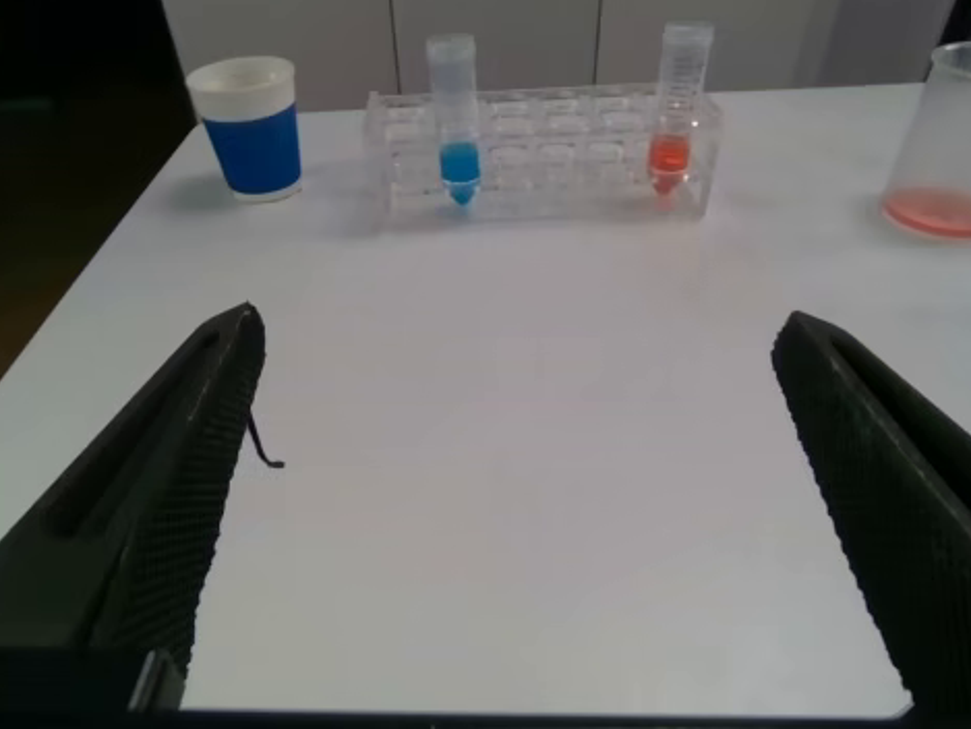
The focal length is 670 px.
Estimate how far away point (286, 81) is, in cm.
47.6
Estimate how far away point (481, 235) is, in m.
0.470
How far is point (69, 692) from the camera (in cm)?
5.6
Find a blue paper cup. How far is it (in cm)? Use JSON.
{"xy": [241, 88], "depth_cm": 45.6}
